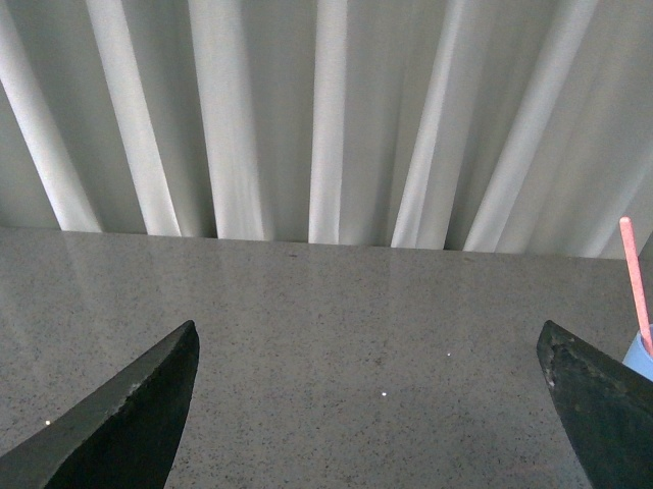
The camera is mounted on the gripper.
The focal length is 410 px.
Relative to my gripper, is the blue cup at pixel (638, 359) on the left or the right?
right
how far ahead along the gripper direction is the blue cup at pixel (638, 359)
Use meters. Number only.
0.172
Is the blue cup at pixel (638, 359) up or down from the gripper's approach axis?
down
